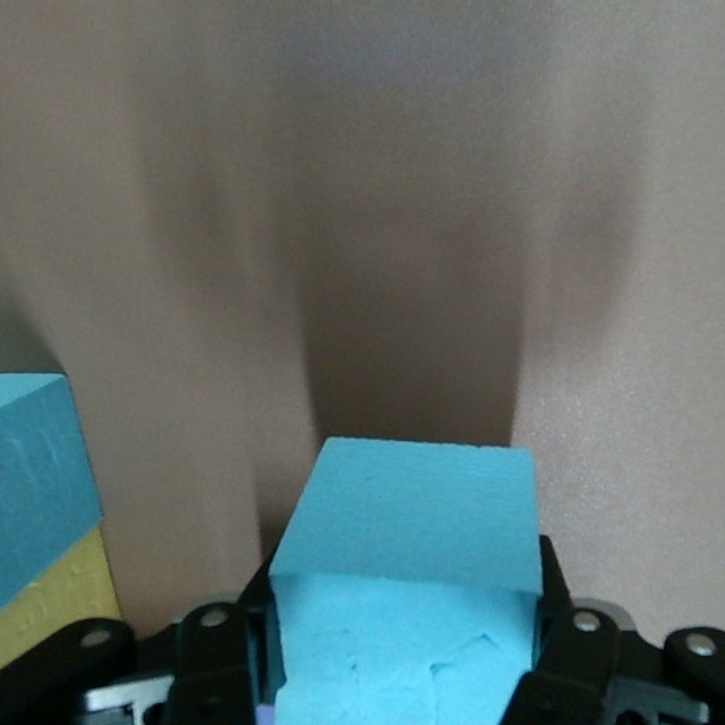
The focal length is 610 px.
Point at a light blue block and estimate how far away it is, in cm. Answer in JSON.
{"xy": [19, 487], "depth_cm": 19.1}
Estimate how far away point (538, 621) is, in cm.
12.4
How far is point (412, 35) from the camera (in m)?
0.17
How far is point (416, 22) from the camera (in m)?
0.17
